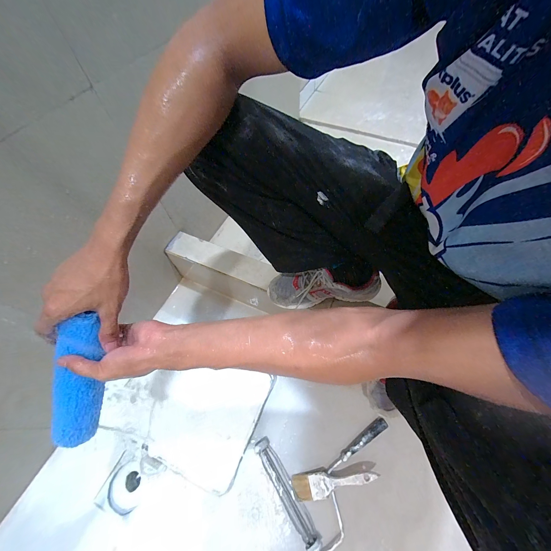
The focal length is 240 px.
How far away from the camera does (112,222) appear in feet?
0.942

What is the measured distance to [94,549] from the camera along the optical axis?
548mm

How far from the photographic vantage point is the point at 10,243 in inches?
16.19

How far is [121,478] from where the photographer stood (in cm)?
62.7

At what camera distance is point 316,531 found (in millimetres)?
548

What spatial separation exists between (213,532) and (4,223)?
0.748 m

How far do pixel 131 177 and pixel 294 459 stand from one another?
0.707 meters

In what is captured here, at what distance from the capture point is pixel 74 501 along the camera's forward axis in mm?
589

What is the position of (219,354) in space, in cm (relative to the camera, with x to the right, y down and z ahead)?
(-6.9, 9.8, 30.4)

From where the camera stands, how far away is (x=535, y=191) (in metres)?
0.183

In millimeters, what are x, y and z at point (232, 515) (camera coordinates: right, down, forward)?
(-102, 564, 575)

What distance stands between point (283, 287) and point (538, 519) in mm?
525

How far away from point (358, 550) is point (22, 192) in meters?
0.968

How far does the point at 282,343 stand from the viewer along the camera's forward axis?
28.9 cm

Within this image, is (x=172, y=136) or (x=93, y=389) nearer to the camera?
(x=172, y=136)

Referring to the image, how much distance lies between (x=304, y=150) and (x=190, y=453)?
68.6 cm

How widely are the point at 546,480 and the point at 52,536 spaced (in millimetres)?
919

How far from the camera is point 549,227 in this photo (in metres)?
0.184

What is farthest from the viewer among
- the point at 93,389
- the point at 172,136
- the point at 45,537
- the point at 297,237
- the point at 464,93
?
the point at 45,537

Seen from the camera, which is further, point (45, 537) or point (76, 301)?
point (45, 537)

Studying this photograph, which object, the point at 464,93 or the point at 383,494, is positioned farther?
the point at 383,494

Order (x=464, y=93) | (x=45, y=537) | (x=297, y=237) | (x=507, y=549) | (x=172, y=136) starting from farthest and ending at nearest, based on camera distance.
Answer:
(x=45, y=537)
(x=297, y=237)
(x=172, y=136)
(x=464, y=93)
(x=507, y=549)

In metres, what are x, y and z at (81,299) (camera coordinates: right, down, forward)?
(-0.235, 0.029, 0.296)
